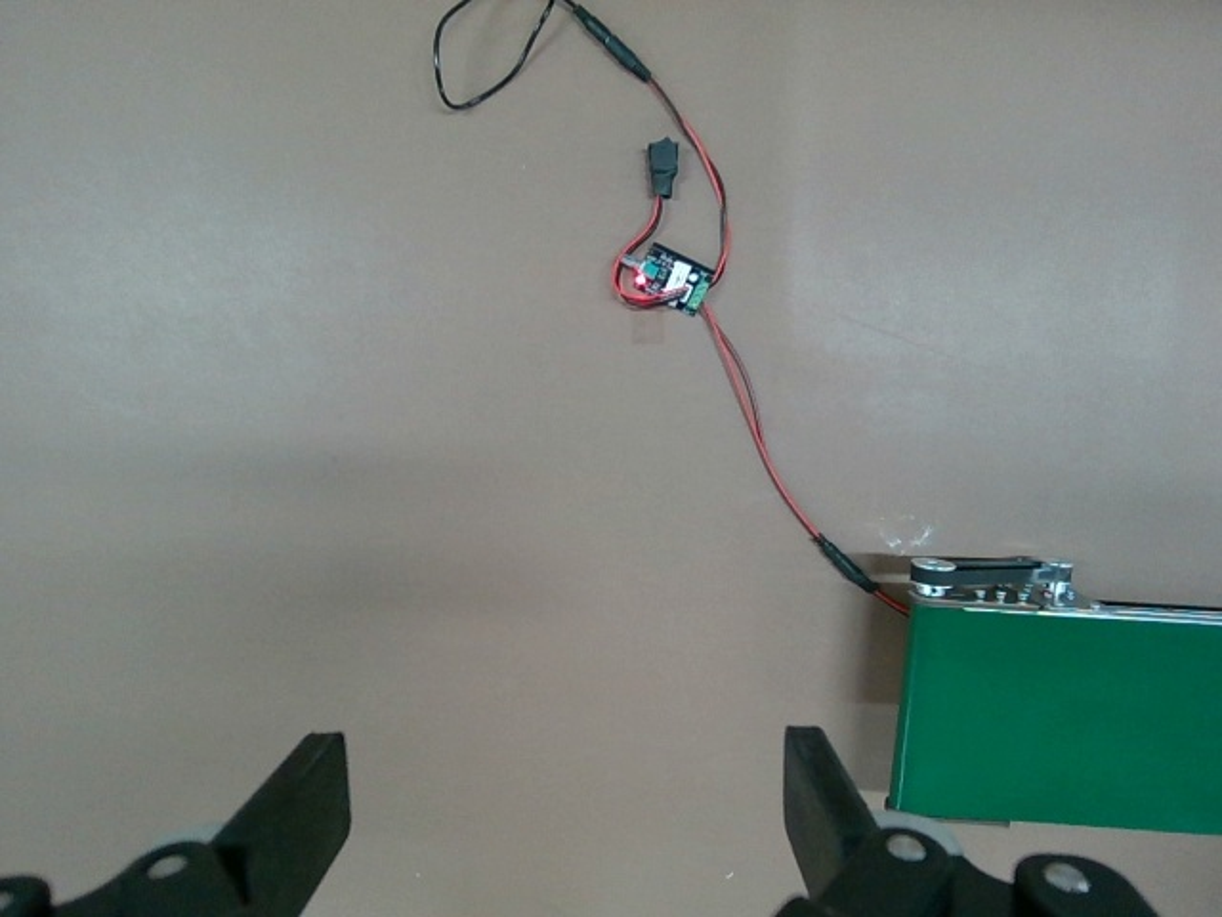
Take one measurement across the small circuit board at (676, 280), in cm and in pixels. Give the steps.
Actual size ≈ 5.1 cm
Edge pixels: (640, 262), (705, 295)
Size in pixels = √((705 - 640)² + (295 - 262)²) = 73 px
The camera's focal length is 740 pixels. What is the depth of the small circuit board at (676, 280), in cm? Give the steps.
Distance from the camera = focal length · actual size / size in pixels = 740 · 5.1 / 73 = 51.7 cm
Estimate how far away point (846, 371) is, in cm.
53.7
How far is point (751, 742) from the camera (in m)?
0.574
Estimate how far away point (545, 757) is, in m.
0.578
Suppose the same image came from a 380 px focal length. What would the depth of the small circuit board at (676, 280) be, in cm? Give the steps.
Distance from the camera = focal length · actual size / size in pixels = 380 · 5.1 / 73 = 26.5 cm
